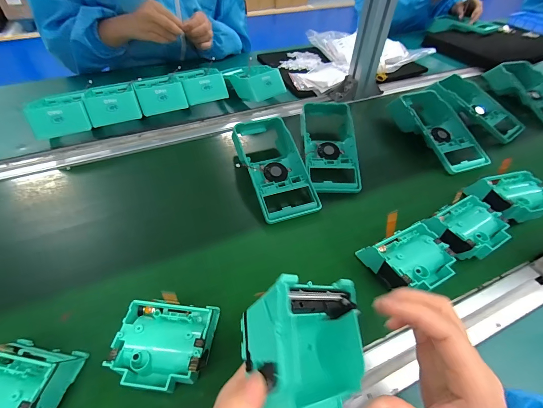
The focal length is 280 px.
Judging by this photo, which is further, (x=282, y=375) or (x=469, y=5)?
(x=469, y=5)

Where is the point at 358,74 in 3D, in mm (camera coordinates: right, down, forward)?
(176, -261, 565)

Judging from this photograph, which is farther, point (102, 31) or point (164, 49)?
point (164, 49)

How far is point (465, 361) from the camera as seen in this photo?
0.494 feet

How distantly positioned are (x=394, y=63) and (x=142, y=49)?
1.961 feet

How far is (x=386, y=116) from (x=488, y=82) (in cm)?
31.6

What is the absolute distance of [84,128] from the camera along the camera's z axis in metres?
0.449

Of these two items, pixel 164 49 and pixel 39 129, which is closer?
pixel 39 129

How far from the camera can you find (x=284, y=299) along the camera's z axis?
0.511ft

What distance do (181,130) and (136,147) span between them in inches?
3.23

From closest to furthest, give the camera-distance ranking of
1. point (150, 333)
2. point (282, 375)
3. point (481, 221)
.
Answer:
point (282, 375), point (150, 333), point (481, 221)

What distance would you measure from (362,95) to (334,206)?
31.2cm

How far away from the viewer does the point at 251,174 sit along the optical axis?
39.2 centimetres

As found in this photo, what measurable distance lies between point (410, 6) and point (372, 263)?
0.882 meters

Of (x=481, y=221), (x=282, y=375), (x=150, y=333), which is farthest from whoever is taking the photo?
(x=481, y=221)

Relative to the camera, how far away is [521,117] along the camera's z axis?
0.622m

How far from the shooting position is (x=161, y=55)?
0.693 meters

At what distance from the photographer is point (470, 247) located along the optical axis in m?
0.307

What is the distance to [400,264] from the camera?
11.33 inches

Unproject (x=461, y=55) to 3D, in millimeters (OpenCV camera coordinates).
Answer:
(515, -401, 762)

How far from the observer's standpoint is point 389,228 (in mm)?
320

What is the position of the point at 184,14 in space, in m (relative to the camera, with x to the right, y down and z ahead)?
(-0.205, -0.446, 0.663)

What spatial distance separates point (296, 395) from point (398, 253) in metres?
0.202
